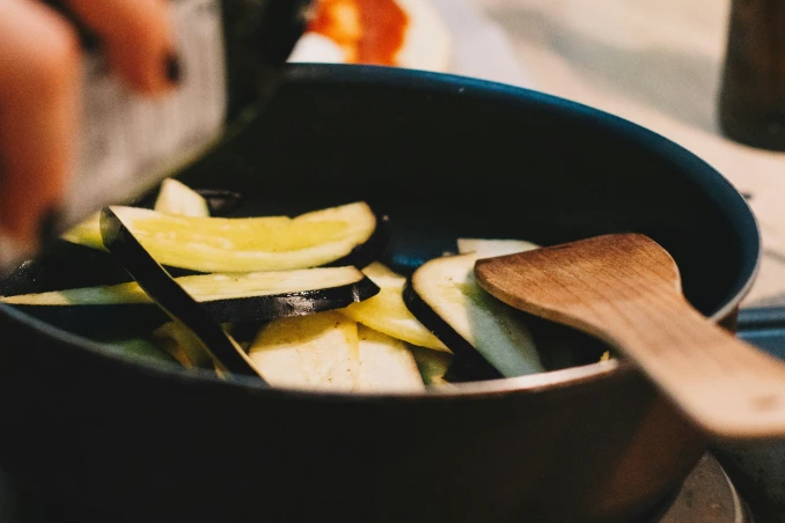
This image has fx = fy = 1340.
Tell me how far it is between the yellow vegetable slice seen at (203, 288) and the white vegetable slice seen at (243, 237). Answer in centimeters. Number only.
3.9
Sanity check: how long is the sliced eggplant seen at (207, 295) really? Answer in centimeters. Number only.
10.8
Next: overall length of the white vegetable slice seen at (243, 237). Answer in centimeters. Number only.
9.6
